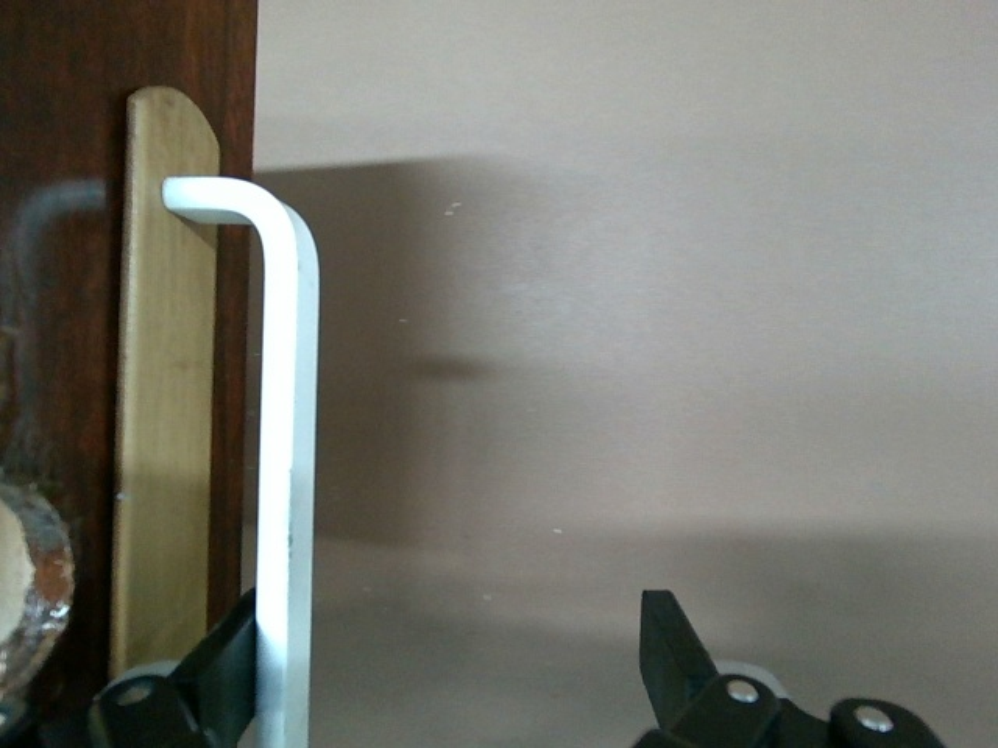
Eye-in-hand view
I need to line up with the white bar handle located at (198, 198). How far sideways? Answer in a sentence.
Lining my fingers up with the white bar handle located at (198, 198) takes a sideways move of 5.9 cm to the left.
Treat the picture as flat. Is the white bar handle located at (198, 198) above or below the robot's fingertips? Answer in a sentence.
In the picture, the white bar handle located at (198, 198) is above the robot's fingertips.
